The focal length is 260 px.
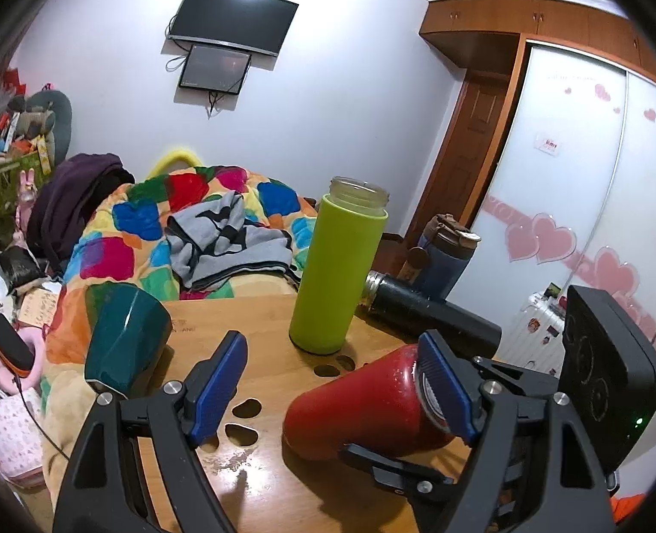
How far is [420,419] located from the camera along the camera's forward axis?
101mm

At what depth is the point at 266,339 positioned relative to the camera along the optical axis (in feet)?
0.924

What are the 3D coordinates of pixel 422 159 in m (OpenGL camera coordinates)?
(0.936, 1.067, -2.366)

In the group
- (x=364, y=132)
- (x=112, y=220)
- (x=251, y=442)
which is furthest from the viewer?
(x=364, y=132)

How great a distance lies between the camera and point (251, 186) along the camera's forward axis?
35.45 inches

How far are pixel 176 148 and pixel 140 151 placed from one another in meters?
0.257

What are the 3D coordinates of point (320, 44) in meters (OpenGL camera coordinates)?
(-0.066, 1.553, -1.361)

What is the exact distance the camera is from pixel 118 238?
19.20 inches

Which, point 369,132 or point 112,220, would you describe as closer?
point 112,220

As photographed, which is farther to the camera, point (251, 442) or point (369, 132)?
point (369, 132)

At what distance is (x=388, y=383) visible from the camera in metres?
0.116

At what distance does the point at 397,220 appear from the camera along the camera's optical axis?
2.671 meters

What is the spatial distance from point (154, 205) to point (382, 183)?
2.050m

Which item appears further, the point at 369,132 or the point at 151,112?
the point at 369,132

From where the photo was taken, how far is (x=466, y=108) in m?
1.968

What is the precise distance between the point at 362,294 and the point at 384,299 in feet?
0.097

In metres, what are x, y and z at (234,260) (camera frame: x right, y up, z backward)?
(-0.194, 0.012, -0.526)

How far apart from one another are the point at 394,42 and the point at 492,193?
1491mm

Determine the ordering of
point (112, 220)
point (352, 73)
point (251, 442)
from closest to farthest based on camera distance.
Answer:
1. point (251, 442)
2. point (112, 220)
3. point (352, 73)

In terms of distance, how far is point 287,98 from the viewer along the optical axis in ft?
5.024

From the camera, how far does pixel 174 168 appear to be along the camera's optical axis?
4.750 feet

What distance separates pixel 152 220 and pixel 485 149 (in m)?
2.438

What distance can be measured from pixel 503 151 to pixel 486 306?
0.941m
